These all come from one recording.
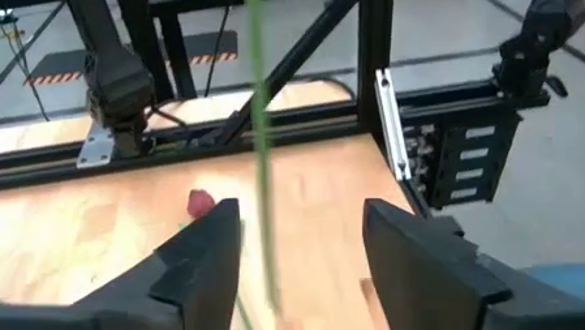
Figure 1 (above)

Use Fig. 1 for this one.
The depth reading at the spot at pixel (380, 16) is 21.3 in.
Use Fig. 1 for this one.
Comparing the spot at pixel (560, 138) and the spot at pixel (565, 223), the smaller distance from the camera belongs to the spot at pixel (565, 223).
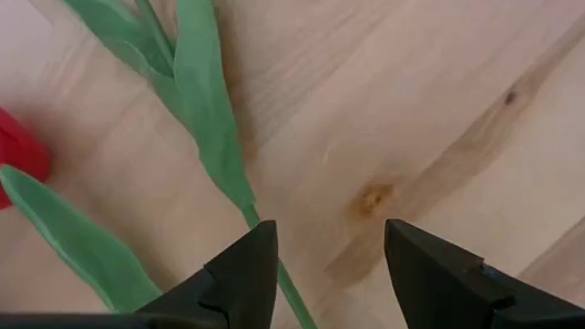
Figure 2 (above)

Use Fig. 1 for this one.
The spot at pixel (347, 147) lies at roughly 25.0 in from the camera.
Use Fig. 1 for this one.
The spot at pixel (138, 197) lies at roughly 22.8 in from the camera.
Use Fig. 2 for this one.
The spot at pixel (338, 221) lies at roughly 5.3 in from the camera.
